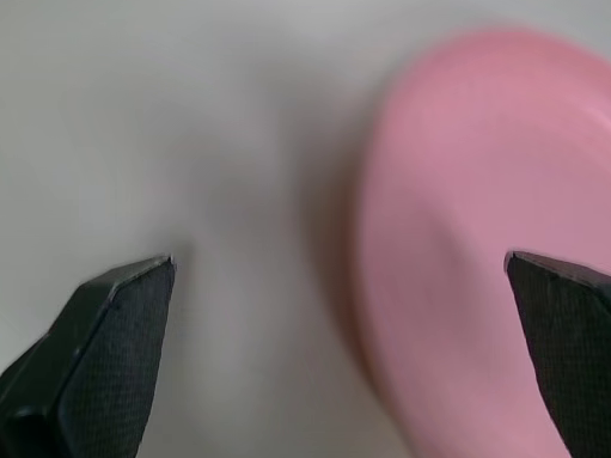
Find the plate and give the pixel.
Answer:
(477, 255)

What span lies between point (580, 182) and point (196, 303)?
0.18 m

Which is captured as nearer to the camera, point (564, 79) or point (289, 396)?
point (289, 396)

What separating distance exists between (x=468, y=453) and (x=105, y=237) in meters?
0.11

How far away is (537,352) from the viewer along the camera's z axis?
3.53 inches

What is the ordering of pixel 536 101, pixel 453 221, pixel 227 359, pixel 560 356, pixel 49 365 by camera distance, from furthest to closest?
pixel 536 101
pixel 453 221
pixel 227 359
pixel 560 356
pixel 49 365

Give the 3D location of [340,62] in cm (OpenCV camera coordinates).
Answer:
(1.2, -5.9, 17.0)

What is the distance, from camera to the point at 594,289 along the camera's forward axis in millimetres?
73

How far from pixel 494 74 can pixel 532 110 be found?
27 millimetres

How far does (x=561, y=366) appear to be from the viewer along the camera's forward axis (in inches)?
3.20

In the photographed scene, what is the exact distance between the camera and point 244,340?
0.12 meters

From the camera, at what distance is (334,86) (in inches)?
6.47

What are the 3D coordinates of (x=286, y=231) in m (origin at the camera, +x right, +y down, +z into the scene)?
(-0.005, 0.001, 0.137)

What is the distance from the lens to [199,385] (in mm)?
110

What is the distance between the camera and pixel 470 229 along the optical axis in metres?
0.16

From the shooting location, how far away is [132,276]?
78mm

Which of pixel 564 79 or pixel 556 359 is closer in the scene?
pixel 556 359
